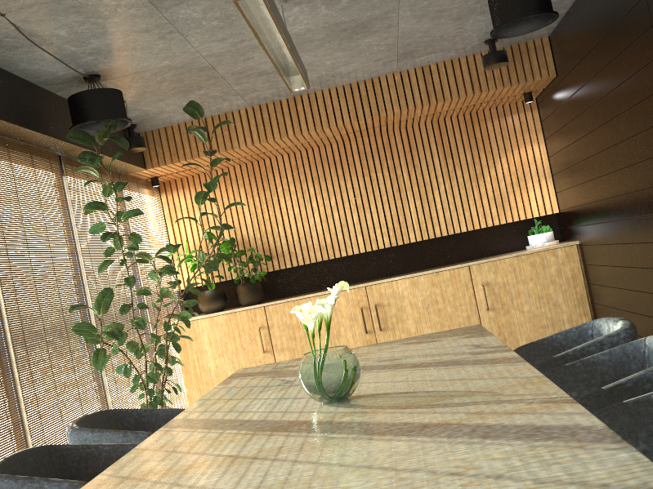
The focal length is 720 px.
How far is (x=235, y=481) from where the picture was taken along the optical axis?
2.33 m

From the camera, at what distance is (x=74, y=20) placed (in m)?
4.80

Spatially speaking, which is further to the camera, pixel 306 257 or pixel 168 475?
pixel 306 257

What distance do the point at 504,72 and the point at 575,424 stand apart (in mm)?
6291

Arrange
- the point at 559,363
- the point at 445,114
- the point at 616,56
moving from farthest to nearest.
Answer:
the point at 445,114 > the point at 616,56 > the point at 559,363

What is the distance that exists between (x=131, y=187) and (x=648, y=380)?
6627mm

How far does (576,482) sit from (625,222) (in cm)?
535

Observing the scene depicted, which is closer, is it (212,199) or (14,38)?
(14,38)

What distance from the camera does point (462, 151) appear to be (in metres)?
9.09

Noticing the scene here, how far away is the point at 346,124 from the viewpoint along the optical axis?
8099 millimetres

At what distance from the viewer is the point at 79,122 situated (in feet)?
19.0

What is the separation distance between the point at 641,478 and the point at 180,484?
1.45 meters

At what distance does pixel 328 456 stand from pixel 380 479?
386 millimetres

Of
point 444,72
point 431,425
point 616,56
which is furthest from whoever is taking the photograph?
point 444,72

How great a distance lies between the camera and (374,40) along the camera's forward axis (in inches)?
263

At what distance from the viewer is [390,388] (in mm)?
3441

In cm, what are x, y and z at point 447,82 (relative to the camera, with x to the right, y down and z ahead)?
(134, -180, 816)

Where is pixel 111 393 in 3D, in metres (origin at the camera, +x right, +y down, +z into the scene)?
(-2.00, 1.39, 6.64)

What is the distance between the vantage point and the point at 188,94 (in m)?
7.14

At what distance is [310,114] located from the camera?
811 cm

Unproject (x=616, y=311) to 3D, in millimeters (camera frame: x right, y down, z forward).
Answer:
(2927, 679, 7432)

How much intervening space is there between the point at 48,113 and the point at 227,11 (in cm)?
189

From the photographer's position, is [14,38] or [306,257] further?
[306,257]
